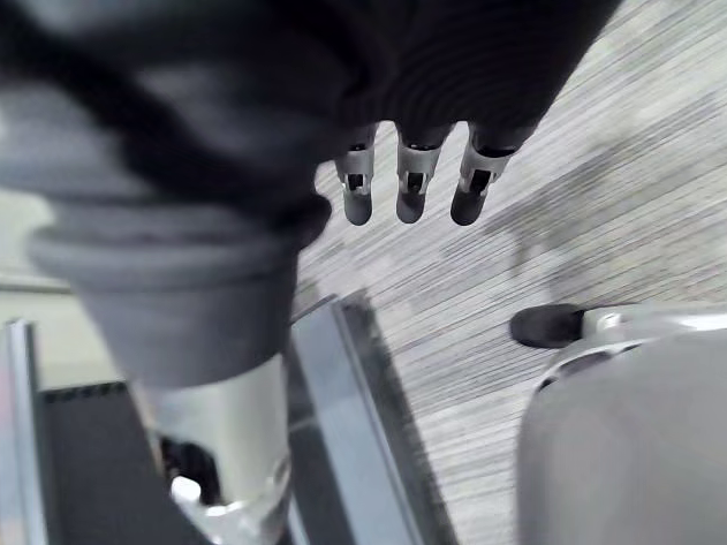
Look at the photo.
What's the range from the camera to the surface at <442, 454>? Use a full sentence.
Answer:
Seen from the camera, the surface at <442, 454> lies at a depth of 0.618 m.
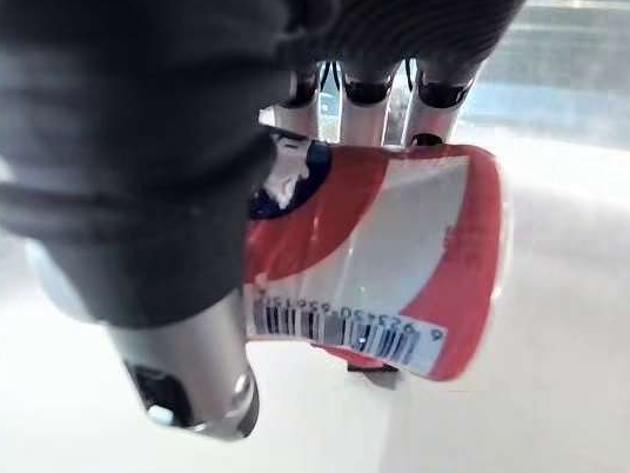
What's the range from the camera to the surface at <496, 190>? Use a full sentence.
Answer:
Seen from the camera, the surface at <496, 190> lies at a depth of 0.086 m.
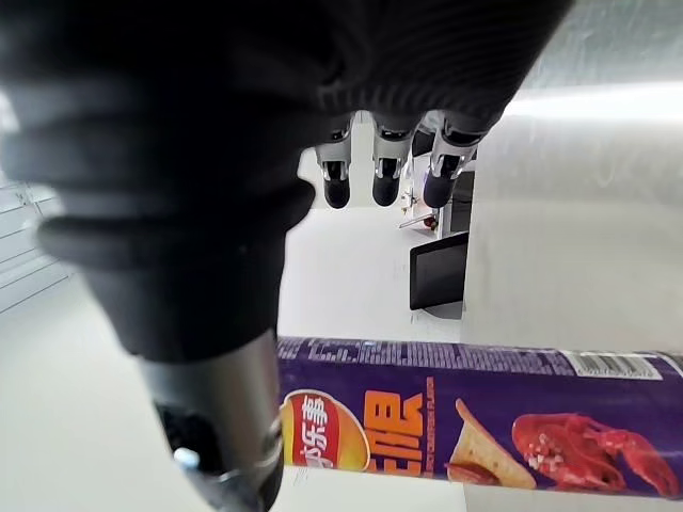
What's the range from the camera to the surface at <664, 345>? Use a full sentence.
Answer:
Seen from the camera, the surface at <664, 345> lies at a depth of 0.187 m.
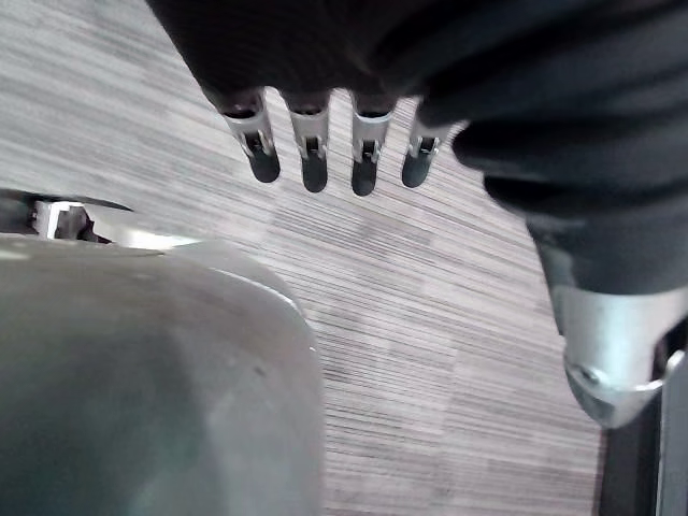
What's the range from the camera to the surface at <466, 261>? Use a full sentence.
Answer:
Seen from the camera, the surface at <466, 261> lies at a depth of 0.742 m.
